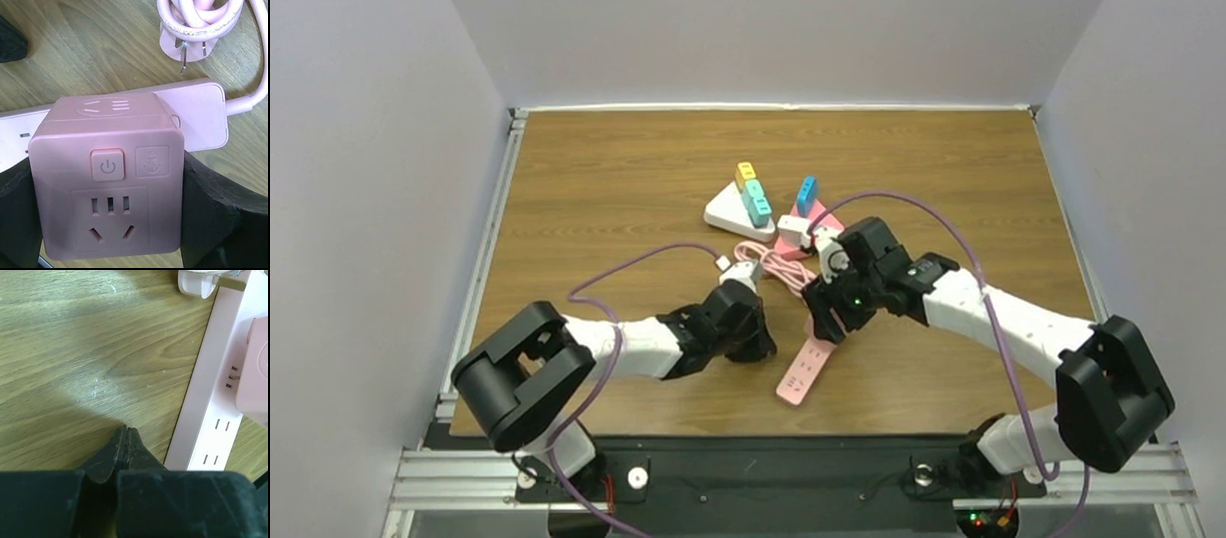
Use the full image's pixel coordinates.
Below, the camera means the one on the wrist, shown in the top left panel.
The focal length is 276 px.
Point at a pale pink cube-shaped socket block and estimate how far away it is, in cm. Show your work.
Position in the image: (106, 176)
Edges: (33, 180), (182, 171)
Apparent span = sqrt((182 - 33)^2 + (180 - 171)^2) = 149 px
Real span ≈ 5.7 cm
Depth = focal length * real span / apparent span = 276 * 5.7 / 149 = 10.6 cm
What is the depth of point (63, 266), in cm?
26.2
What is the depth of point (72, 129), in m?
0.10
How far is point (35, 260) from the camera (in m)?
0.12
